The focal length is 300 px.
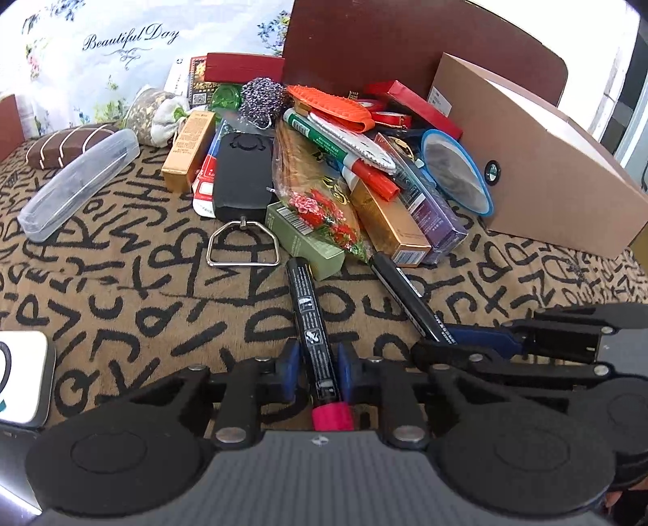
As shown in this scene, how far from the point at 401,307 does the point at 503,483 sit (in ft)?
0.510

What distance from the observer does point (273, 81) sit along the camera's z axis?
0.249m

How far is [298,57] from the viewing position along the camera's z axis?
34.1 cm

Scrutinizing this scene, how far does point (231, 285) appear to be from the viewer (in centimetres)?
18.2

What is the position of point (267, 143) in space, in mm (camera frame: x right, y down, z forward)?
(-43, -111, 235)

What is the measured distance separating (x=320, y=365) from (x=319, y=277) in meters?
0.072

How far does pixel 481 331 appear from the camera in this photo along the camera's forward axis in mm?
153

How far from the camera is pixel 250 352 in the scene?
0.509 ft

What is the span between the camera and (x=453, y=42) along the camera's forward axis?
0.313 metres

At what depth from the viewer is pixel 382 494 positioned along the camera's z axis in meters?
0.042

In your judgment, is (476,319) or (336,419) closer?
(336,419)

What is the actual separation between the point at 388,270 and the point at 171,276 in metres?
0.140

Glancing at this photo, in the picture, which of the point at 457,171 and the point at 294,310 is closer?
the point at 294,310

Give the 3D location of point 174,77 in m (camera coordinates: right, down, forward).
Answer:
(-0.192, -0.261, 0.302)

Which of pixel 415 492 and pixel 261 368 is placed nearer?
pixel 415 492

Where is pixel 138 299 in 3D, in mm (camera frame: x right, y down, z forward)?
(-106, 15, 154)

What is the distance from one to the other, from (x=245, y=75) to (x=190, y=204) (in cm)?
14.8

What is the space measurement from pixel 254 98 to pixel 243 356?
224mm

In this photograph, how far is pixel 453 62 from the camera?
11.60 inches

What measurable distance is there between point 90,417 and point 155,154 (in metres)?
0.298

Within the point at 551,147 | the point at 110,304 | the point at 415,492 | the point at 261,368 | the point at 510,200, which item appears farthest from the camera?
the point at 510,200

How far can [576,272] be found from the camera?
9.99 inches

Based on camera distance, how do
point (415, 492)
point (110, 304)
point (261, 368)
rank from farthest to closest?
point (110, 304), point (261, 368), point (415, 492)
